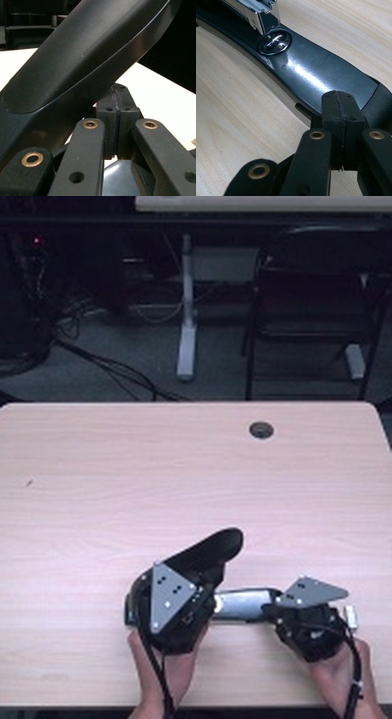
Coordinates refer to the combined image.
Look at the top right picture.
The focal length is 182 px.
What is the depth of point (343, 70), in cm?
13.0
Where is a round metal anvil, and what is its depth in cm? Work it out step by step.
Location: (274, 41)
Endpoints: (259, 50), (289, 35)
Span in pixels = sqrt((289 - 259)**2 + (50 - 35)**2) = 34 px
Physical span ~ 2.7 cm
Distance = focal length * physical span / span in pixels = 182 * 2.7 / 34 = 14.5 cm
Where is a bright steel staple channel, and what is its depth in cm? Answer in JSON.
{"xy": [256, 10], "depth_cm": 11.5}
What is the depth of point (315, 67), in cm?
13.0
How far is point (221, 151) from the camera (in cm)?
11.6
